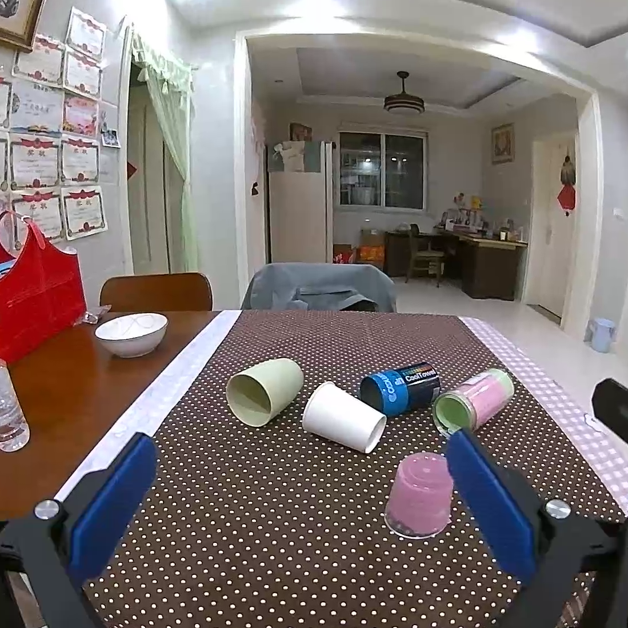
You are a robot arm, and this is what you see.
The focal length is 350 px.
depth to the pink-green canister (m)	0.409
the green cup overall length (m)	0.116
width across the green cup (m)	0.072
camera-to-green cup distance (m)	0.462
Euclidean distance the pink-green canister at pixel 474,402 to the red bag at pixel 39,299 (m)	0.978
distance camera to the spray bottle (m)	0.361
